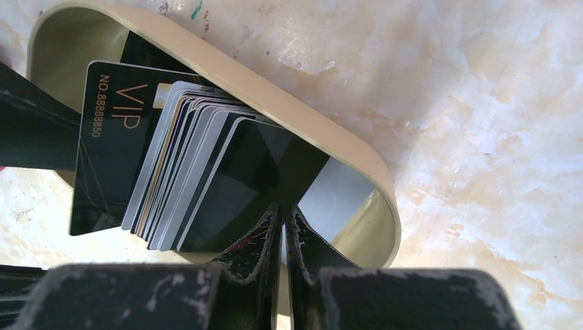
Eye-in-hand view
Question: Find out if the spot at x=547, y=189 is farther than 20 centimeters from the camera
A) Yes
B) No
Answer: B) No

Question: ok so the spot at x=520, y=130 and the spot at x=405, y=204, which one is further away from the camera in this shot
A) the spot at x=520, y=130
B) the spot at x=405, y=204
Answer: B) the spot at x=405, y=204

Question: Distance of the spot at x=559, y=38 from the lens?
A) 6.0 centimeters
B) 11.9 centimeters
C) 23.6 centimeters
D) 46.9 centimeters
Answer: B) 11.9 centimeters

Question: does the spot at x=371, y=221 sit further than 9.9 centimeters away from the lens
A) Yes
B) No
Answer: A) Yes

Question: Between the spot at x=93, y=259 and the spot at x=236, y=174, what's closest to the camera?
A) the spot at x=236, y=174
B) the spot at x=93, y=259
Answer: A) the spot at x=236, y=174

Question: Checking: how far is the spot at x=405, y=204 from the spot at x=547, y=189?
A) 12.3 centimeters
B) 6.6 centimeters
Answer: B) 6.6 centimeters

